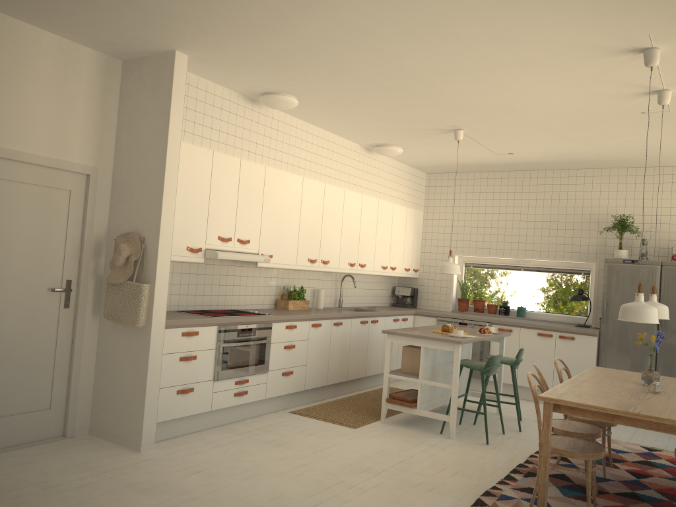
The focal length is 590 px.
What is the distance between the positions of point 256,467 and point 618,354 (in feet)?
14.7

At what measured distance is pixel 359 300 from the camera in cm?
776

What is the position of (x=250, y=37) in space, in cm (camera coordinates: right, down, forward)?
(-58, -141, 390)

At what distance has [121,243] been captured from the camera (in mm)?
4377

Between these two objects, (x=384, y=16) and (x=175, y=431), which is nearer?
(x=384, y=16)

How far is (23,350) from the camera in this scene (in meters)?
4.07

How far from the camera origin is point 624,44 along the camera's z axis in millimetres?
3568

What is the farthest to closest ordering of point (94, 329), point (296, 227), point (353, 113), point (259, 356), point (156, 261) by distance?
point (296, 227) → point (353, 113) → point (259, 356) → point (94, 329) → point (156, 261)

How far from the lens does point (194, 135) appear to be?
4.81 metres

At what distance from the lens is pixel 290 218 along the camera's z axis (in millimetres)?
5914

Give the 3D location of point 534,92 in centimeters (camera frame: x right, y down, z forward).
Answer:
(154, -123, 459)

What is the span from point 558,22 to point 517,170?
4.62 m

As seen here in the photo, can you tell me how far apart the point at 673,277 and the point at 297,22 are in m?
5.00

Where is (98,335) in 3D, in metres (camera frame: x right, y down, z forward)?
(-1.84, 0.66, 4.51)

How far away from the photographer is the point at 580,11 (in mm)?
3185

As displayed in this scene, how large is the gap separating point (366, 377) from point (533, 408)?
193 cm

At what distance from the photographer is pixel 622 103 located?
15.4 feet

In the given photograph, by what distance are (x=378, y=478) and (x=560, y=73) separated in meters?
3.09

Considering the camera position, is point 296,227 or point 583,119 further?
point 296,227

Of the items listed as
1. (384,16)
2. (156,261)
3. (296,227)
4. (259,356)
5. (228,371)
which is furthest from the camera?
(296,227)

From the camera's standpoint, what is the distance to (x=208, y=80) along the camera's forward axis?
194 inches

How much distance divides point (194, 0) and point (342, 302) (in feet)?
14.6

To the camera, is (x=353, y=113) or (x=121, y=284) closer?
(x=121, y=284)
